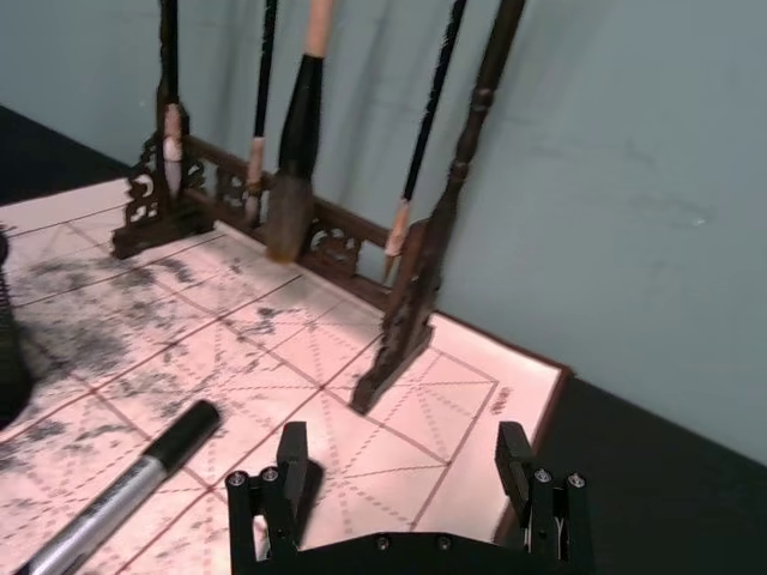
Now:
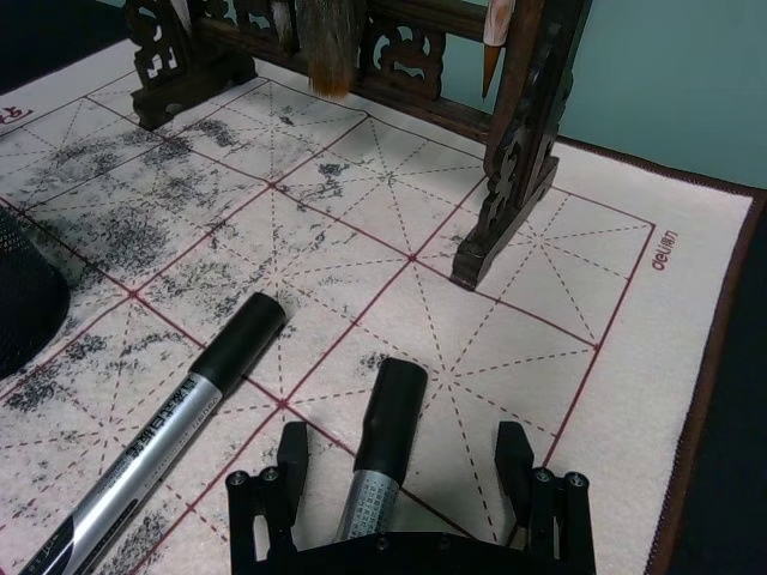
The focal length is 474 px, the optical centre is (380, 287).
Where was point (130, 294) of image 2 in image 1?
[90, 390]
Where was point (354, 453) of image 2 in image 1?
[263, 529]
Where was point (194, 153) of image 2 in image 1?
[157, 284]
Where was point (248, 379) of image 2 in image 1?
[184, 467]
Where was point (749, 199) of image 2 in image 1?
[559, 371]
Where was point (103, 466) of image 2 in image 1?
[52, 529]
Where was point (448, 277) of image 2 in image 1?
[348, 404]
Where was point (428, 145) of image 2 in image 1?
[343, 304]
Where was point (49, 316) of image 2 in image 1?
[15, 403]
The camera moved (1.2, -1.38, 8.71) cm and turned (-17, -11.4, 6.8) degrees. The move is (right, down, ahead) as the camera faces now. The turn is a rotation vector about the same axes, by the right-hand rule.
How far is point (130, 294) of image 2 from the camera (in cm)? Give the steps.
Same point in image 1: (90, 390)
Lens distortion: small
Corrected for the turn = (90, 390) rotated by (17, 11.4, -6.8) degrees = (217, 269)
Parallax in x = 217 - 130 = 87 px
Pixels from centre = 217 - 380 = -163 px
Depth = (focal length * move right - pixels from centre * move ahead) / parallax = (474 * 1.2 - (-163) * 8.71) / 87 = (568.8 - (-1419.73)) / 87 = 1988.53 / 87 = 22.9 cm
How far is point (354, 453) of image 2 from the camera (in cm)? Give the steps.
Same point in image 1: (263, 529)
Lens distortion: small
Corrected for the turn = (263, 529) rotated by (17, 11.4, -6.8) degrees = (384, 373)
Parallax in y = 373 - 453 = -80 px
Pixels from centre = 373 - 287 = 86 px
Depth = (focal length * move down - pixels from centre * move ahead) / parallax = (474 * (-1.38) - 86 * 8.71) / (-80) = (-654.12 - 749.06) / (-80) = -1403.18 / (-80) = 17.5 cm
